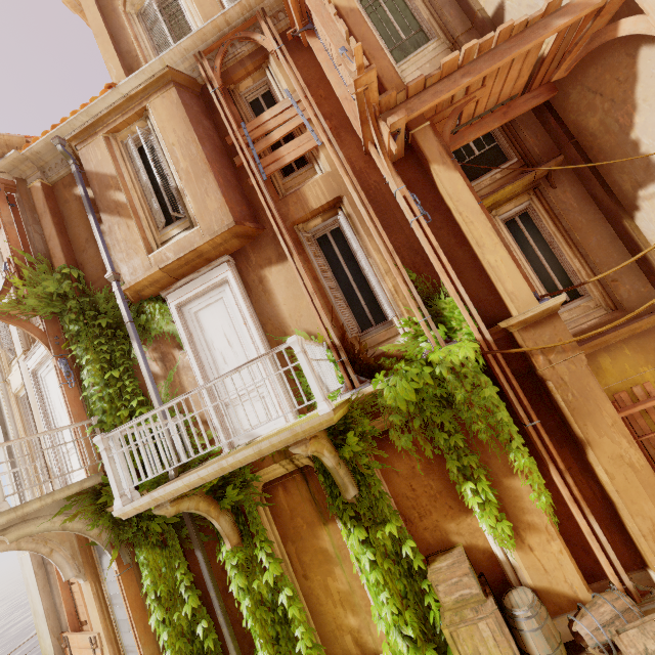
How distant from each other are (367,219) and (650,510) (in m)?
6.22

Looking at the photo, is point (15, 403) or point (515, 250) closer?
point (515, 250)

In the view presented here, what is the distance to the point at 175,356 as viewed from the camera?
23.1 feet

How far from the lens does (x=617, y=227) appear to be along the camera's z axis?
6730 mm

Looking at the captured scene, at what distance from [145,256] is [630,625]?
922 cm

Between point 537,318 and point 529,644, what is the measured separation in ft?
15.1

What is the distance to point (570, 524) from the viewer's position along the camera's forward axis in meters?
5.20

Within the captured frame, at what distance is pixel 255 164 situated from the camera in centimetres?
693

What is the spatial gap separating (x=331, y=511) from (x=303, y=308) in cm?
370

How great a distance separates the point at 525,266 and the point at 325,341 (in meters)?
4.89

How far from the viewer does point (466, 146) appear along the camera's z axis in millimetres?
8188

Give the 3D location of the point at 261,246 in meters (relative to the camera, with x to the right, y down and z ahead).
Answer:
(-1.38, -1.70, 6.86)

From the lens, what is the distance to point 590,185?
6895mm

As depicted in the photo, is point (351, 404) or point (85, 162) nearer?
point (351, 404)

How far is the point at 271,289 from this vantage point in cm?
671

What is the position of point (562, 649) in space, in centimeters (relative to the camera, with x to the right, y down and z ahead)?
(322, 441, 448)

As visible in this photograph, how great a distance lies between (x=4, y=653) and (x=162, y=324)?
235 feet

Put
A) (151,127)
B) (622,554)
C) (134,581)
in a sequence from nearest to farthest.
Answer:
(622,554) < (134,581) < (151,127)

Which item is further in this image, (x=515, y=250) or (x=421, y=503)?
(x=515, y=250)

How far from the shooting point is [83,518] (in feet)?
20.0

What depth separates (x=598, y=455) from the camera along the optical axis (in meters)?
4.93

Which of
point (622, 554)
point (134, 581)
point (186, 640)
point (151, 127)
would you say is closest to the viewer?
point (622, 554)

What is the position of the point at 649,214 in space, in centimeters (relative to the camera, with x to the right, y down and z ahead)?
(615, -216, 626)
